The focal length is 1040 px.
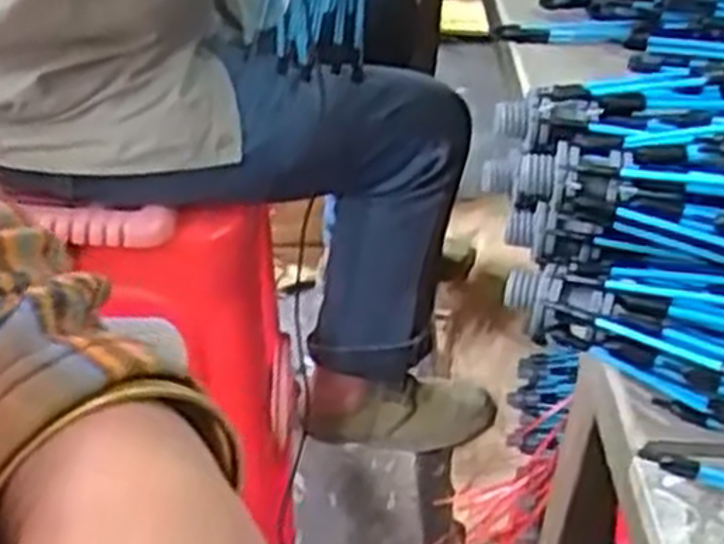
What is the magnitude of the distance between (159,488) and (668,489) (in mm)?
195

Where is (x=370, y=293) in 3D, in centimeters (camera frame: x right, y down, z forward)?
(1.0, 2.3, 113.4)

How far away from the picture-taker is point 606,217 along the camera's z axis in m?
0.35

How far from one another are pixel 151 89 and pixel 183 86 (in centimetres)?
3.0

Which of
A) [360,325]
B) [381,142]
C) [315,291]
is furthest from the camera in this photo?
[315,291]

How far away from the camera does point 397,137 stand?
1015 millimetres

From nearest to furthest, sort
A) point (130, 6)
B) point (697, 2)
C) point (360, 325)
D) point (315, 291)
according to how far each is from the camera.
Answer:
point (697, 2) < point (130, 6) < point (360, 325) < point (315, 291)

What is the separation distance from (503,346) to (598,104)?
963 mm

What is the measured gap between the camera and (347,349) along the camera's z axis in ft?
3.84

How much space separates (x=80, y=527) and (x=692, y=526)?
0.21m

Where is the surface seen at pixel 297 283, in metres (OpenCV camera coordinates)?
(-0.101, 0.017, 1.638)

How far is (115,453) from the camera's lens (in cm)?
20.6

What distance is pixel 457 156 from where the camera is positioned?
1.05 metres

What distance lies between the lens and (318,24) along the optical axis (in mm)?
968

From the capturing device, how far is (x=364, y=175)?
1.03 meters

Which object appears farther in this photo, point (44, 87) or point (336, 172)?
point (336, 172)

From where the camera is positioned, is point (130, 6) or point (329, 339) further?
point (329, 339)

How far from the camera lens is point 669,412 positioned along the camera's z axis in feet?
1.17

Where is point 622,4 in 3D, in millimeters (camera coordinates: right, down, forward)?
(157, -161, 613)

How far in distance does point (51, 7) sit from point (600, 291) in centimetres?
66.3

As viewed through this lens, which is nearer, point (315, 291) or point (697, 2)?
point (697, 2)

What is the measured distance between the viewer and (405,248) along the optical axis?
108.5 centimetres
